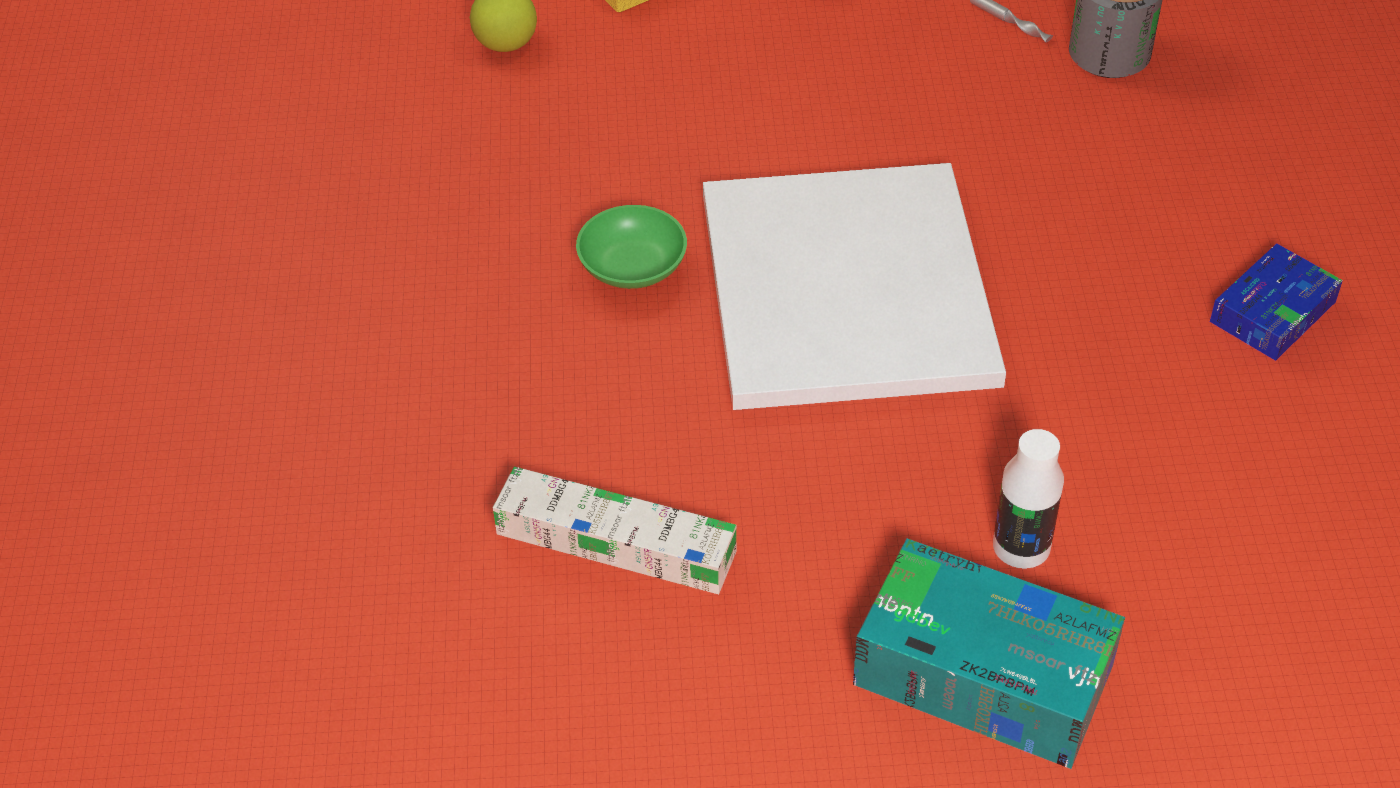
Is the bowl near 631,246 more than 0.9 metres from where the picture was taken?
yes

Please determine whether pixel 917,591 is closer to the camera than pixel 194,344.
yes

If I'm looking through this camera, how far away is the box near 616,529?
1.53 metres

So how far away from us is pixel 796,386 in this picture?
1.64 metres

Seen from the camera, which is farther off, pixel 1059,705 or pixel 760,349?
pixel 760,349

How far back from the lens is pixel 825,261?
1.74 metres

